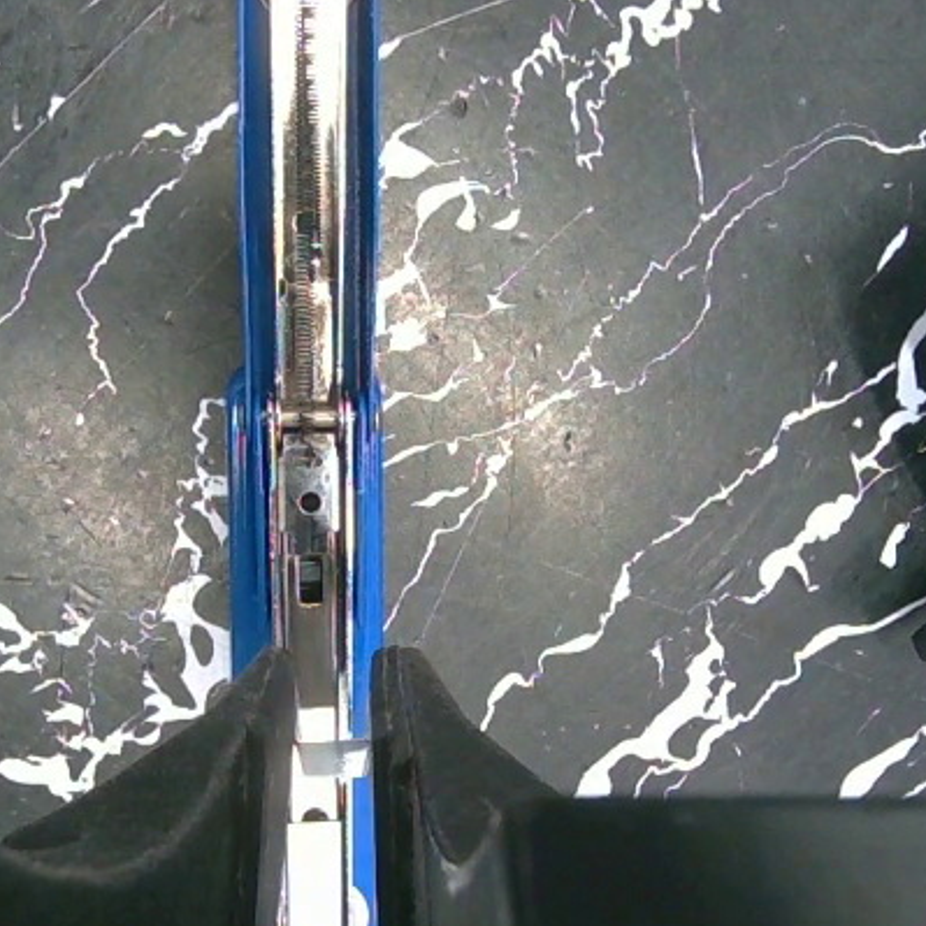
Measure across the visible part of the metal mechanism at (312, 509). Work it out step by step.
Actual size: about 1.6 cm
Opposite edges: (273, 510), (356, 508)
Size in pixels = sqrt((356 - 273)^2 + (510 - 508)^2) = 83 px
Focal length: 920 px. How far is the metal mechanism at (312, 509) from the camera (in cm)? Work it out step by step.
Depth = focal length * actual size / size in pixels = 920 * 1.6 / 83 = 17.7 cm
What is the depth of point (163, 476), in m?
0.19
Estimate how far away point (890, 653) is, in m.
0.23
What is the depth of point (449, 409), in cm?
19.7
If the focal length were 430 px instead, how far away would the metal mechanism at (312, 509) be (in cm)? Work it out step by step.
Depth = focal length * actual size / size in pixels = 430 * 1.6 / 83 = 8.3 cm
